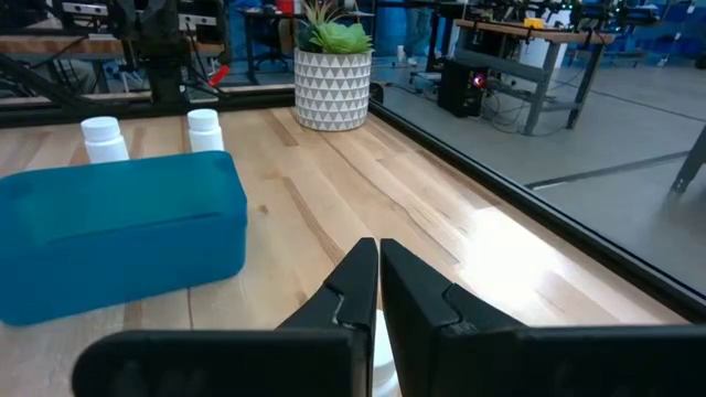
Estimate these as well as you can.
Input: Looking at this photo directly, which side of the picture is the cap at (202, 117) on, right or left?
Output: left
Input: Camera's-eye view: which sideways move, right or left, would carry the gripper clear of the cap at (202, 117)?
Output: right
Input: Gust hitting the teal basket at (124, 231) on its centre-facing side: would it move right or left in the photo?
Output: left
